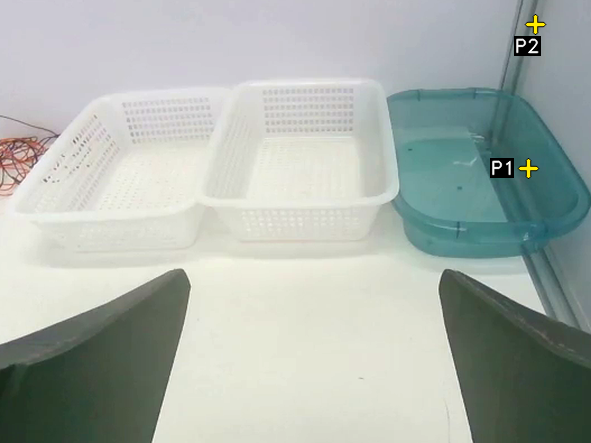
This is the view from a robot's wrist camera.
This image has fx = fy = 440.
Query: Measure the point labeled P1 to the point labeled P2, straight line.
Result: 23.0cm
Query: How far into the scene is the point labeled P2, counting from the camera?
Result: 67.7cm
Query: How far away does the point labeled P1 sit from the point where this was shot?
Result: 66.8cm
